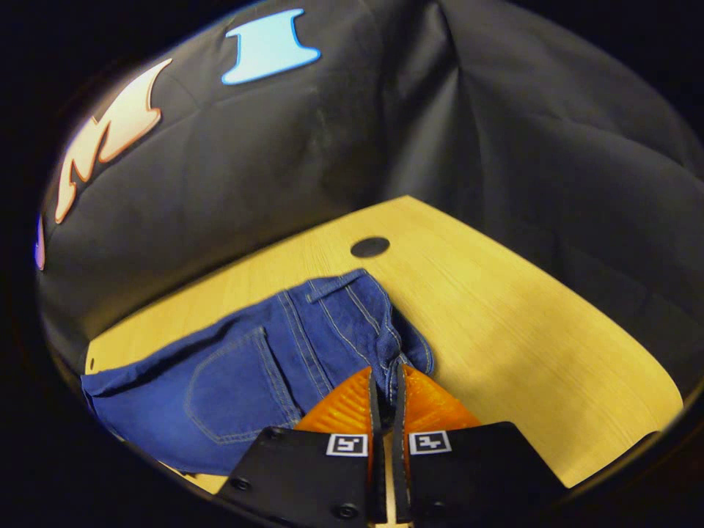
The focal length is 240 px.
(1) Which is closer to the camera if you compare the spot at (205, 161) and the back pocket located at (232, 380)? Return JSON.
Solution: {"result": "back pocket located at (232, 380)"}
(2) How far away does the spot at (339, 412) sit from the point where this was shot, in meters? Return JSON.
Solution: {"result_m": 0.084}
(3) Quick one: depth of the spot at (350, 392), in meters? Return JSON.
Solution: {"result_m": 0.103}
